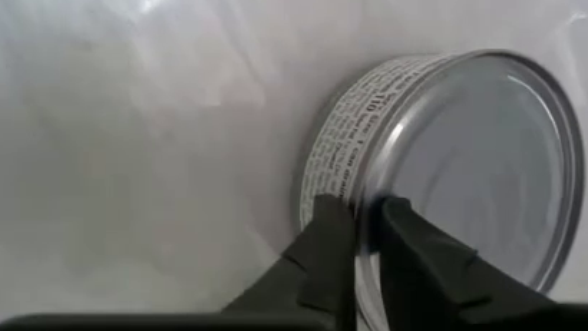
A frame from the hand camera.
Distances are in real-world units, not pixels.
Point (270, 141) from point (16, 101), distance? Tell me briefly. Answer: Roughly 2.3 inches.
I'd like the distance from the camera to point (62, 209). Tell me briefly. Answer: Roughly 4.3 inches.
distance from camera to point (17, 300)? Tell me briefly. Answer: About 4.3 inches.
